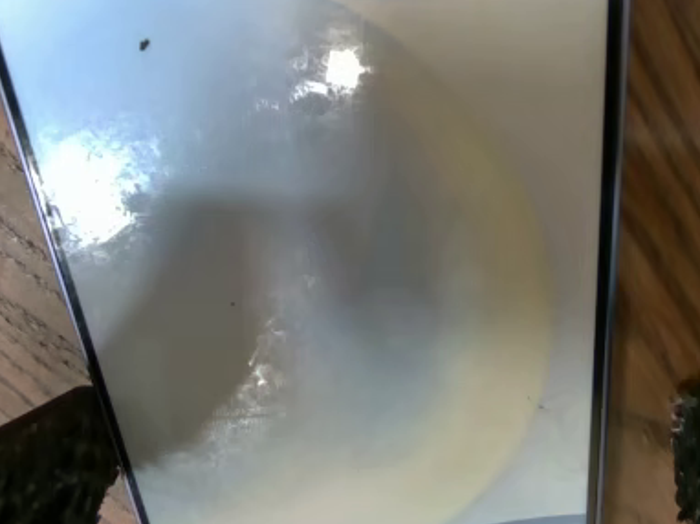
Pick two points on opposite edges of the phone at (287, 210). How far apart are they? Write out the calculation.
True size ≈ 8.3 cm
Edges: (39, 210), (616, 210)
Apparent size = 616 − 39 = 577 px
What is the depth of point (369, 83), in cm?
7.7
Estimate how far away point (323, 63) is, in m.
0.076
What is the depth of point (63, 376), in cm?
9.9
